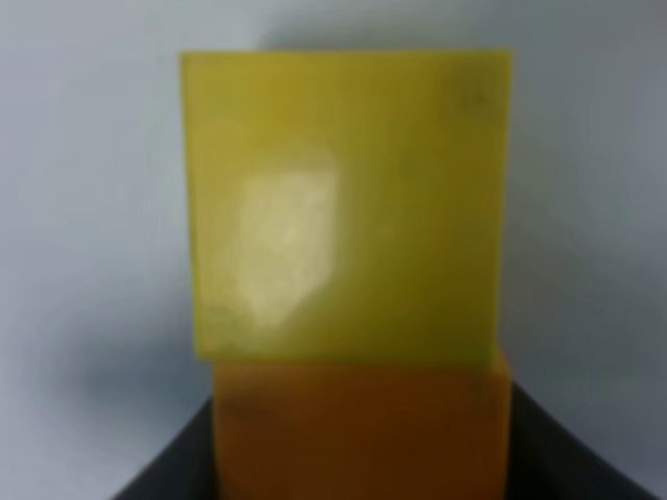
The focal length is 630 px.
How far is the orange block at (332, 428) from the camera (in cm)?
9.9
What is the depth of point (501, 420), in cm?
9.9
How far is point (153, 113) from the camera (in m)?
0.124
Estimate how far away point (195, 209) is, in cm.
9.2
